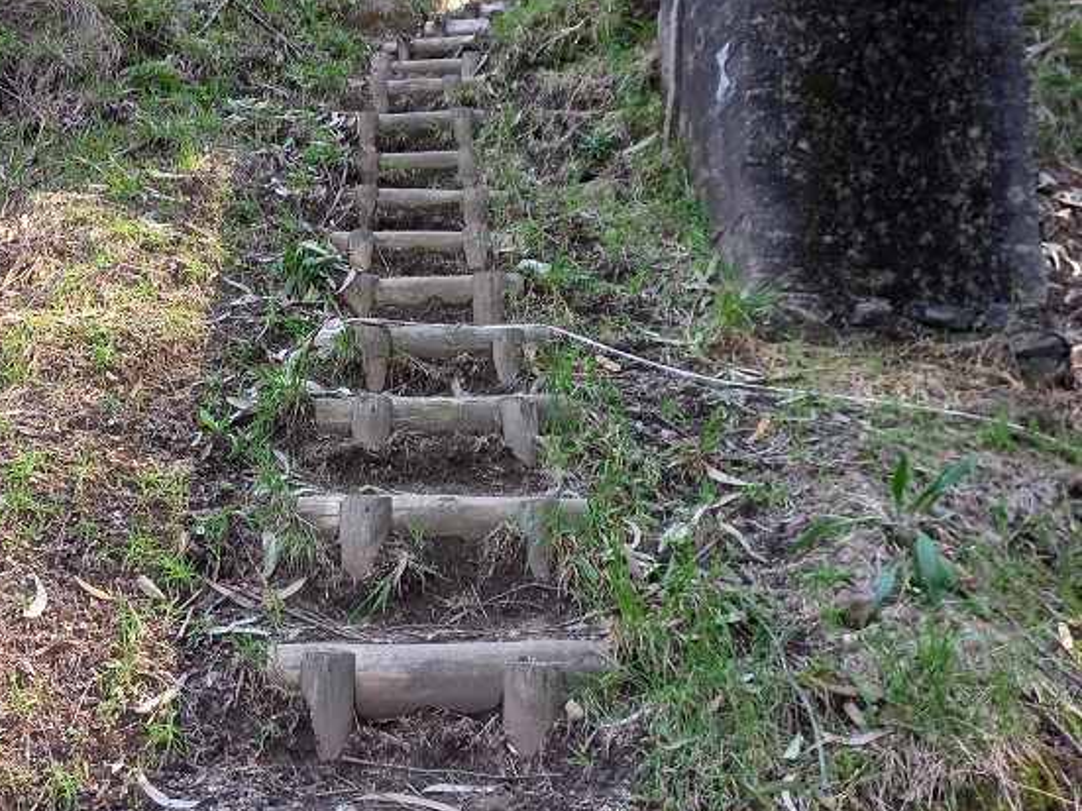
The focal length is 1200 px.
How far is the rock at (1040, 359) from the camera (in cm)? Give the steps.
Opposite edges: (1008, 348), (1071, 348)
Actual span ≈ 18.7 cm
Apparent span = 1071 - 1008 = 63 px
Depth = focal length * actual span / apparent span = 1200 * 18.7 / 63 = 356.2 cm
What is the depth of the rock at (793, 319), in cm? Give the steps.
Opposite edges: (762, 314), (830, 318)
Actual span ≈ 21.5 cm
Apparent span = sqrt((830 - 762)^2 + (318 - 314)^2) = 68 px
Depth = focal length * actual span / apparent span = 1200 * 21.5 / 68 = 379.4 cm
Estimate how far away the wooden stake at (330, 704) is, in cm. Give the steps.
Opposite edges: (327, 648), (327, 761)
Actual span ≈ 25.5 cm
Apparent span = 761 - 648 = 113 px
Depth = focal length * actual span / apparent span = 1200 * 25.5 / 113 = 270.8 cm
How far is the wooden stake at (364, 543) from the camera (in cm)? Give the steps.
Opposite edges: (366, 492), (360, 583)
Actual span ≈ 24.0 cm
Apparent span = sqrt((366 - 360)^2 + (583 - 492)^2) = 91 px
Depth = focal length * actual span / apparent span = 1200 * 24.0 / 91 = 316.5 cm
